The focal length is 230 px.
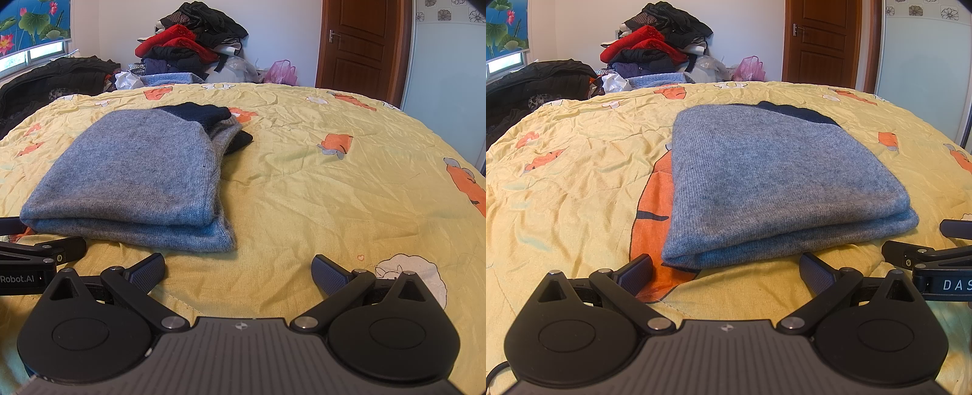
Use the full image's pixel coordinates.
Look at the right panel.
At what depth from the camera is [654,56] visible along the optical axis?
136.7cm

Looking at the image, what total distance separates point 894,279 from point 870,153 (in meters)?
0.16

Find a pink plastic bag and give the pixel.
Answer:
(750, 69)

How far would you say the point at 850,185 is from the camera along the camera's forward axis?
6.95 inches

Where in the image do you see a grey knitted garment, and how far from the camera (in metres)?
(775, 179), 0.177 metres

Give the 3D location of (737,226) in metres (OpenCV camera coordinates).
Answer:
(0.006, 0.015, 0.137)

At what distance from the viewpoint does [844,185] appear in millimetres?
176

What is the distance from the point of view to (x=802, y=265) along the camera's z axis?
13.3 cm

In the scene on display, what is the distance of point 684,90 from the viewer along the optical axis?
570mm

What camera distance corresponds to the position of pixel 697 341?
0.05 m

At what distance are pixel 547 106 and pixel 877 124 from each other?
0.91 meters

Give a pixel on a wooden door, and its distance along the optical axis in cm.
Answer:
(823, 40), 179.8 cm

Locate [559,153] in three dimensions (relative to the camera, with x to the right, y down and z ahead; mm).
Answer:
(-263, -77, 280)

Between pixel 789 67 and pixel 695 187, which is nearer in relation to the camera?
pixel 695 187

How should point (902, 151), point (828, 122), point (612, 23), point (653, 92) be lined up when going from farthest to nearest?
1. point (612, 23)
2. point (653, 92)
3. point (902, 151)
4. point (828, 122)

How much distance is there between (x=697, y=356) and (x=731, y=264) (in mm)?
95

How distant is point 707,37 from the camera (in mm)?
1859

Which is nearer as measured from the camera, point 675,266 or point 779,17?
point 675,266

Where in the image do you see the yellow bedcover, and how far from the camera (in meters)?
[562, 183], 0.215 meters

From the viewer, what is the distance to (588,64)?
1.90 m

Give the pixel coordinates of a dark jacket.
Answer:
[537,82]

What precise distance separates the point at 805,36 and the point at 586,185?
2521 millimetres
